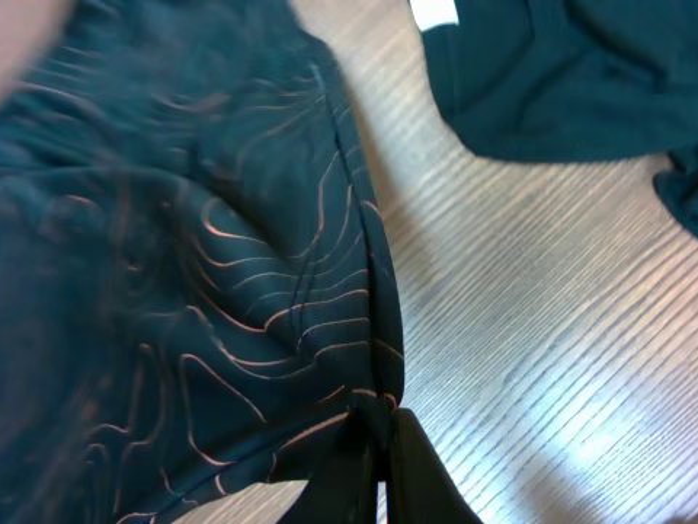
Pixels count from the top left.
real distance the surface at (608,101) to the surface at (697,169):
8.2 cm
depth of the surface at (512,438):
38.2 cm
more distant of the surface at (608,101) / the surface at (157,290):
the surface at (157,290)
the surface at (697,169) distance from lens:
32.6 cm
